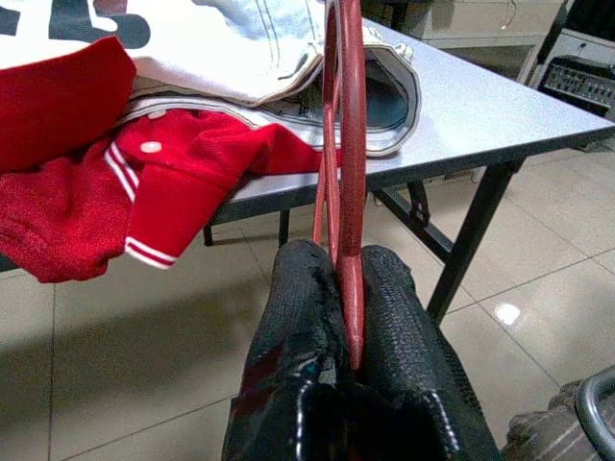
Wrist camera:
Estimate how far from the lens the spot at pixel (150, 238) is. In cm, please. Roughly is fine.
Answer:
About 20 cm
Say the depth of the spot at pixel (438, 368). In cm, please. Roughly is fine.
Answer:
About 6 cm
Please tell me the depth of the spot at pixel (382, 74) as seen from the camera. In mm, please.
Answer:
About 281 mm
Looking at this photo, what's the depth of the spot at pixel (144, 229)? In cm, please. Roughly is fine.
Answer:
About 20 cm
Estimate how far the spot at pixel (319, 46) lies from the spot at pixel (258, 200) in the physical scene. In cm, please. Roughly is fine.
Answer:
About 12 cm
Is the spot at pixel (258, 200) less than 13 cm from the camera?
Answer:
No
